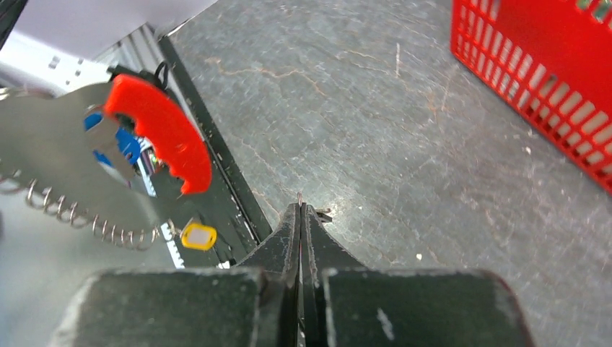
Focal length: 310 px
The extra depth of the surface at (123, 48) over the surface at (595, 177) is 31.2cm.
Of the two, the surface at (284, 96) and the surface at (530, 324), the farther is the surface at (284, 96).
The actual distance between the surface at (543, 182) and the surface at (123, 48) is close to 81.3cm.
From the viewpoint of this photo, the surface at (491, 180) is 40.7cm away.
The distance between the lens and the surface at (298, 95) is 52.5cm.
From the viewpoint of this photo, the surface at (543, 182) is 39.1cm away.
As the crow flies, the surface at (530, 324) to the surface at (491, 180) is 17.3cm.
